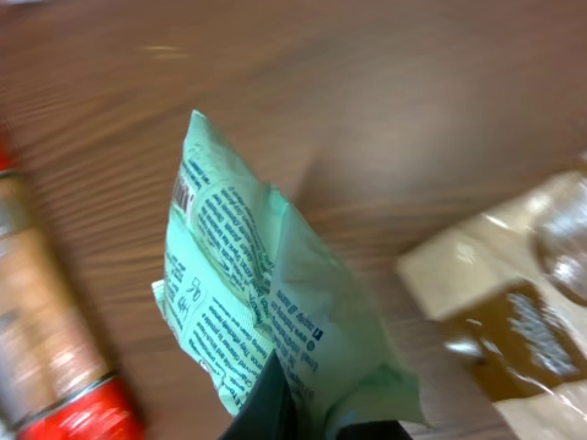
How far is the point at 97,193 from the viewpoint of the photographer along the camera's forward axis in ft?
1.079

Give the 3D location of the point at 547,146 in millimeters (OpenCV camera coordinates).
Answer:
(163, -48, 245)

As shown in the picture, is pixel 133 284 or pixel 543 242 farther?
pixel 133 284

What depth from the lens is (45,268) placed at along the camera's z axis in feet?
1.047

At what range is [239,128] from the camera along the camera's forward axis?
0.972 ft

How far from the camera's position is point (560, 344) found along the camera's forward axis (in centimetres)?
23.2

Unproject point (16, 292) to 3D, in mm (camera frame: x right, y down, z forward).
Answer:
(-211, 56, 313)

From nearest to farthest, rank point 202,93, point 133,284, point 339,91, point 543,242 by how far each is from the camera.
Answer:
point 543,242
point 339,91
point 202,93
point 133,284

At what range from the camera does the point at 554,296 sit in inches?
9.21

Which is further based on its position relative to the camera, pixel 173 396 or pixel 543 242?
pixel 173 396

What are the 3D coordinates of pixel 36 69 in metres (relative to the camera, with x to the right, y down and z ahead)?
(-0.212, -0.125, 0.336)

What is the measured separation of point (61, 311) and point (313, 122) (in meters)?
0.240

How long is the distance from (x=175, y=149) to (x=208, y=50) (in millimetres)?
78

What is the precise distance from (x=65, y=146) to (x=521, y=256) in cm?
35.4

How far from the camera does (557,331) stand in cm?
23.3

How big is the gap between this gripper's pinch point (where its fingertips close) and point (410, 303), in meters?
0.195

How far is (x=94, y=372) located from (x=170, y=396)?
0.198 ft

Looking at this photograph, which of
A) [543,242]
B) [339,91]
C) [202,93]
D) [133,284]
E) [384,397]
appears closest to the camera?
[384,397]

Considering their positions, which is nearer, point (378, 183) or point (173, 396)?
point (378, 183)

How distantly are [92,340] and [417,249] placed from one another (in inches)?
10.18

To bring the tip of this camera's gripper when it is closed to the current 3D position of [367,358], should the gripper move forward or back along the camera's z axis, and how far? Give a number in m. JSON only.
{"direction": "back", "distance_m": 0.023}

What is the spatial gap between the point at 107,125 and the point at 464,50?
0.272 m

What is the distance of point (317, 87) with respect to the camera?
28.0 centimetres

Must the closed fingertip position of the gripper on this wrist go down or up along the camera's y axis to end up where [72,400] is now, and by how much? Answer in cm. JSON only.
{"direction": "down", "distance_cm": 10.1}

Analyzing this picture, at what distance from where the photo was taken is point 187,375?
318mm

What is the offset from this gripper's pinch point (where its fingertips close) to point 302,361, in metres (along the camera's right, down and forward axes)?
(-0.003, -0.009, -0.023)

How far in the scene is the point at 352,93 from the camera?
0.274 m
